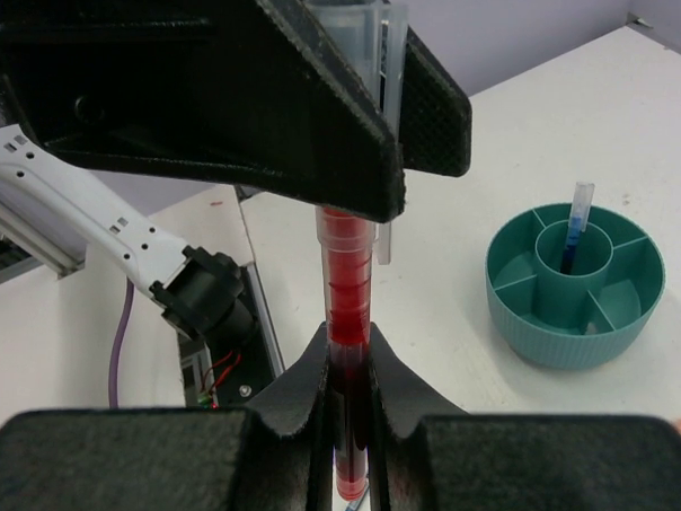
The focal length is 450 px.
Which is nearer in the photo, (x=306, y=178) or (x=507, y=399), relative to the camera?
(x=306, y=178)

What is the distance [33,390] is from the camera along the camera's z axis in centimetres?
60.4

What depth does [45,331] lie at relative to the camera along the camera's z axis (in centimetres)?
66.5

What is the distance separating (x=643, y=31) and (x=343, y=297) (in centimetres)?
88.9

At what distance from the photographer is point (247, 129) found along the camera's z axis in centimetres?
7.2

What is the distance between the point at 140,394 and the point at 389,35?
1.910 feet

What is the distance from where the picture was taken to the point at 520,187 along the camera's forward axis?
0.581m

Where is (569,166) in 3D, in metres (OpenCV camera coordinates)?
(0.305, -0.118, 0.580)

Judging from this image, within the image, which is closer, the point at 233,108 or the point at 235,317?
the point at 233,108

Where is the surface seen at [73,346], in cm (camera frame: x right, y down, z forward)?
(-37.7, 12.9, 63.0)

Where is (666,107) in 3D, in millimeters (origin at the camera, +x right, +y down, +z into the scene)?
(447, -203, 592)

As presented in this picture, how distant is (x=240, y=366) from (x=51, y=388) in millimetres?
285

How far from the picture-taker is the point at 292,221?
664mm

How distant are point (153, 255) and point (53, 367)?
0.324m

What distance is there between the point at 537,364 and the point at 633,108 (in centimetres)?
41.6

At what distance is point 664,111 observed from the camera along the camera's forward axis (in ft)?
1.939

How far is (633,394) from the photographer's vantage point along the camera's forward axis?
39.9 cm

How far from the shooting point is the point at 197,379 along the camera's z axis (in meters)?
0.538

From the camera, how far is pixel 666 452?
0.101 feet

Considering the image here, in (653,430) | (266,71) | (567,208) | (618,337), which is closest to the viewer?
(653,430)

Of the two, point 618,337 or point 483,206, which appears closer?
point 618,337

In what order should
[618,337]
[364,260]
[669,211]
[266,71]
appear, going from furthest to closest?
[669,211] → [618,337] → [364,260] → [266,71]

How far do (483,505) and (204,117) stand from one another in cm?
7.1
